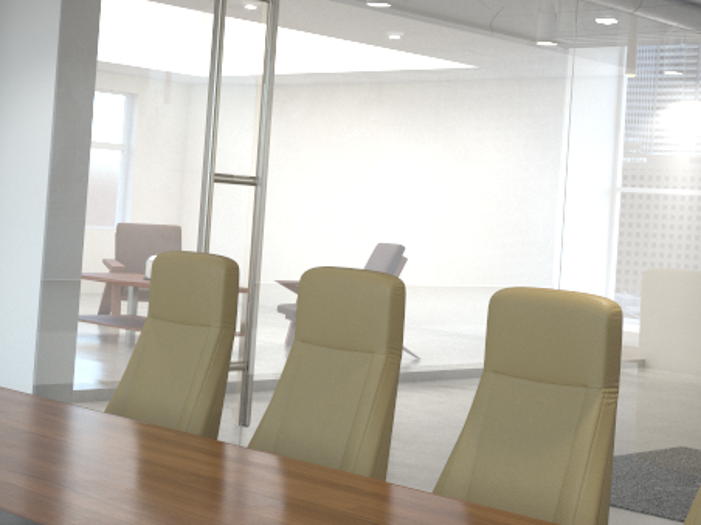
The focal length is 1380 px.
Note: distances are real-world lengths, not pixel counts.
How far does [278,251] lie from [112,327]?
4.92 feet

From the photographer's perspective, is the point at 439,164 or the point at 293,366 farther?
the point at 439,164

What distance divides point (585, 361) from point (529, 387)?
20 centimetres

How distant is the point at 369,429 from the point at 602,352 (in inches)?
33.4

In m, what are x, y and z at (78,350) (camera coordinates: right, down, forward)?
(-1.67, 0.54, 8.50)

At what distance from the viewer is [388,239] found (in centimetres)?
675

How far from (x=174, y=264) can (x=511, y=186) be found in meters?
1.83

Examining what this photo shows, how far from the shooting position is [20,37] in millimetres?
9111

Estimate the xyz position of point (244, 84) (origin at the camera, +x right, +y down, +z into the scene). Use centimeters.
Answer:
(-58, -98, 751)

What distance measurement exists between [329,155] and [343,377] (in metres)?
2.76

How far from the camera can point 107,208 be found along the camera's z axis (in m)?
8.33

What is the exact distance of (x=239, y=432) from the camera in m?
7.46

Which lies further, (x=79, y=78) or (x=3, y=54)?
(x=3, y=54)

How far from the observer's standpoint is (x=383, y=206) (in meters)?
6.77

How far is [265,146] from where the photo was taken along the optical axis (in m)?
7.37

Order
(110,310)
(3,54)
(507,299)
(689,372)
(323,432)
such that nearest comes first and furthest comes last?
(507,299) → (323,432) → (689,372) → (110,310) → (3,54)

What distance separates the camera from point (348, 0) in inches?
275

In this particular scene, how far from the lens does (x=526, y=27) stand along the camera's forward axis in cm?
619

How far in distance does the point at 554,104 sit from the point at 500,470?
8.36ft

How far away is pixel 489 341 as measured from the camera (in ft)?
13.4

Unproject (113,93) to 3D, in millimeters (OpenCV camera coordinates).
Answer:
(-1440, -1030, 8330)

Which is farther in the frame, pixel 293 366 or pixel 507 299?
pixel 293 366

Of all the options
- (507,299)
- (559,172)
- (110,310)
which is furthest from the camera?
(110,310)
